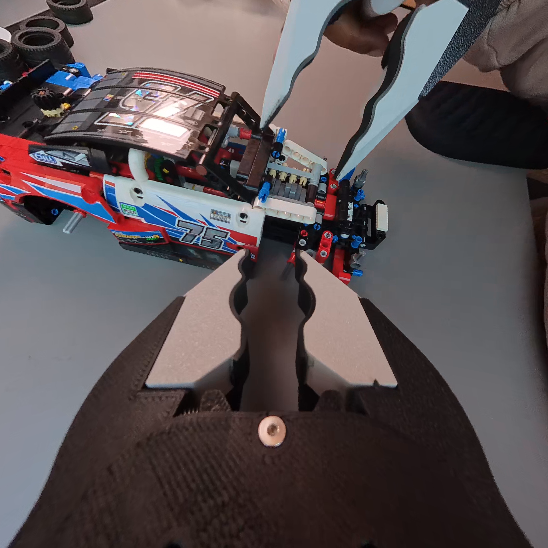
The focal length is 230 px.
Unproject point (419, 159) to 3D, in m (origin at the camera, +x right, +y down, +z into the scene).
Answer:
(0.159, -0.126, 0.252)

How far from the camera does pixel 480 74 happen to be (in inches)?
13.94

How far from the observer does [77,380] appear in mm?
131

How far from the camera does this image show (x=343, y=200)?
0.172 meters

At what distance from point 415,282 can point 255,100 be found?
257 mm

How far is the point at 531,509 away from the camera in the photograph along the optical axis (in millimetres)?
130

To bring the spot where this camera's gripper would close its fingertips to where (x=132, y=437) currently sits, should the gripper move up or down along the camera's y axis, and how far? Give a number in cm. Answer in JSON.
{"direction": "down", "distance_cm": 5.2}

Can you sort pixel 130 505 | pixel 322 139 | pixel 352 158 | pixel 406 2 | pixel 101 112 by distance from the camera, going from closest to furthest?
pixel 130 505, pixel 101 112, pixel 352 158, pixel 322 139, pixel 406 2

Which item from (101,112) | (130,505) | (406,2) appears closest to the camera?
(130,505)

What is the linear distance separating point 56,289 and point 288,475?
183 mm

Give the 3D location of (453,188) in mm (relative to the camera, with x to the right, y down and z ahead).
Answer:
(186, -89, 239)

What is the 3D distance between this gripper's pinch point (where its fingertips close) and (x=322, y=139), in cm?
16.8

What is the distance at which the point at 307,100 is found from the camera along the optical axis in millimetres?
274

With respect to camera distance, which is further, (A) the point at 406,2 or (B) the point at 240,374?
(A) the point at 406,2

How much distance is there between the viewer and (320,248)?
158 mm

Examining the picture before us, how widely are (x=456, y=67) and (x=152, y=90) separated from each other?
46.2 centimetres

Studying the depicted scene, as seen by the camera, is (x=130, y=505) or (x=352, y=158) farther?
(x=352, y=158)

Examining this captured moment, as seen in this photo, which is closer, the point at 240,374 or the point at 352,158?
the point at 240,374

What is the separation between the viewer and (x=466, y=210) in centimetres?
22.7

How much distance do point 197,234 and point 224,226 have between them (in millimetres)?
20

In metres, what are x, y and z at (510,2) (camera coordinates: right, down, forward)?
(0.193, -0.223, 0.188)

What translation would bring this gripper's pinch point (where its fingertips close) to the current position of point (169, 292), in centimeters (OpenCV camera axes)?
(-7.2, 2.7, 0.6)

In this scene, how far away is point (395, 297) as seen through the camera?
0.585ft

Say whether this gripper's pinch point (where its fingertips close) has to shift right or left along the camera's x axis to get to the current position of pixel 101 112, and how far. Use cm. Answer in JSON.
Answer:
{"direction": "left", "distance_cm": 9.6}

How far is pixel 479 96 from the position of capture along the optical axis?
285mm

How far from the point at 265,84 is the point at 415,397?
13.46 inches

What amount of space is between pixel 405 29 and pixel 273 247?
0.479 feet
